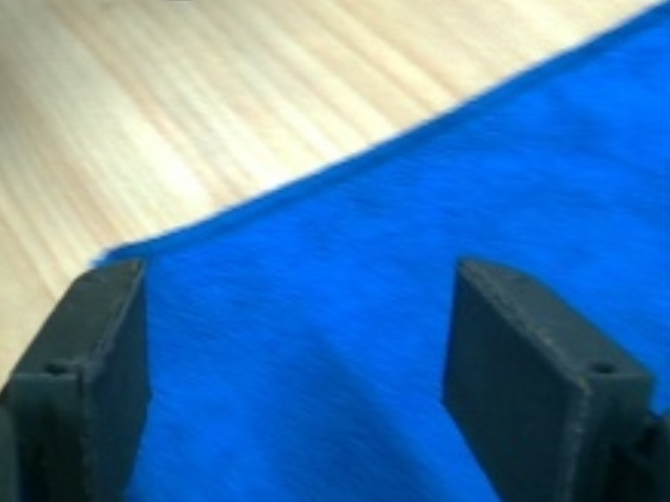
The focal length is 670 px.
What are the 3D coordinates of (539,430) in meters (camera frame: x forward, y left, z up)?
(0.080, -0.023, -0.021)

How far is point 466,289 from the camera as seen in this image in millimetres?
100

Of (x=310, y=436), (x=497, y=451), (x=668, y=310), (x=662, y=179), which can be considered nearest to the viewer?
(x=497, y=451)

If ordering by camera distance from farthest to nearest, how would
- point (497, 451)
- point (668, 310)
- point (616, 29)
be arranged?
point (616, 29)
point (668, 310)
point (497, 451)

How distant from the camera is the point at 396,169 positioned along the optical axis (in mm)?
177

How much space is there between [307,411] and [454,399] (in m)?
0.046

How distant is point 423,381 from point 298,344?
0.093 feet

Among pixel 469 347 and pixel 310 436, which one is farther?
pixel 310 436

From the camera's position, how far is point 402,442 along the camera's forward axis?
14.0cm

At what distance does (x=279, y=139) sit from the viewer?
18.6 centimetres

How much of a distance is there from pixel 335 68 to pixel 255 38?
1.10 inches

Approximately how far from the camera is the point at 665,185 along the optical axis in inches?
7.02

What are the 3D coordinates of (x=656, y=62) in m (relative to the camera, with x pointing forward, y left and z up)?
(0.201, -0.089, 0.053)

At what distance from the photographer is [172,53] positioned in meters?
0.203

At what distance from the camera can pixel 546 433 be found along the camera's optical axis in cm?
7.9

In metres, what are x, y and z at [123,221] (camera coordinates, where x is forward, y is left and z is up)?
(0.168, 0.055, 0.008)

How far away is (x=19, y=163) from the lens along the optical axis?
0.580 ft

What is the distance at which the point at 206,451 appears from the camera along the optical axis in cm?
13.5

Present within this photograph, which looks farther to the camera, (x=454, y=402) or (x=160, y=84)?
(x=160, y=84)

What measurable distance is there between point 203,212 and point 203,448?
0.063 meters

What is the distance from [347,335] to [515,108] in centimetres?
8.2

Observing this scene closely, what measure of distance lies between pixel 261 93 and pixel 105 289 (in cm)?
11.9

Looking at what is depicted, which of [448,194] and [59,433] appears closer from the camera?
[59,433]
